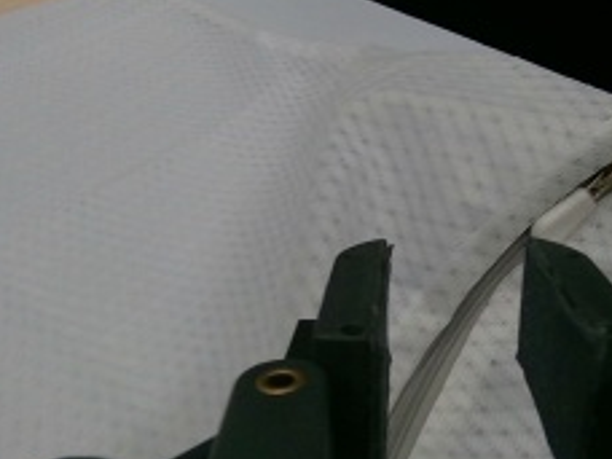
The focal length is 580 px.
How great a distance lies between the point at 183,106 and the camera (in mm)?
320

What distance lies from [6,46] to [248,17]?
0.464 ft

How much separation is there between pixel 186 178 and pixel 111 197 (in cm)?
3.2

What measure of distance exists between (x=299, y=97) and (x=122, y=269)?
139 millimetres

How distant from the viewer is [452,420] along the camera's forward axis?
0.172 meters

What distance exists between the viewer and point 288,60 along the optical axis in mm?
352

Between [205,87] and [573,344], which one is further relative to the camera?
[205,87]

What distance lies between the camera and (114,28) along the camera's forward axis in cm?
38.8

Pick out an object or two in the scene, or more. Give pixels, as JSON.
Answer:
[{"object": "grey zipper strip", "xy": [457, 336]}]

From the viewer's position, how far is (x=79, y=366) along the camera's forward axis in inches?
8.14

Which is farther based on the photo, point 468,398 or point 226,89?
point 226,89

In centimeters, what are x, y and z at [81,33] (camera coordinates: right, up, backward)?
(-13.3, 11.8, -38.3)

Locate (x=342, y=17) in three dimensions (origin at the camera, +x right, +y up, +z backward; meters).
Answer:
(0.025, 0.140, -0.393)

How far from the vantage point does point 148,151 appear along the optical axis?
11.53 inches

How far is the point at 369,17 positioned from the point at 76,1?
19.3 cm

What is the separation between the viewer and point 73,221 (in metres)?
0.259

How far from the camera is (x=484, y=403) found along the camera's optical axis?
17.4 cm

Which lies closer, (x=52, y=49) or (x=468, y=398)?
(x=468, y=398)
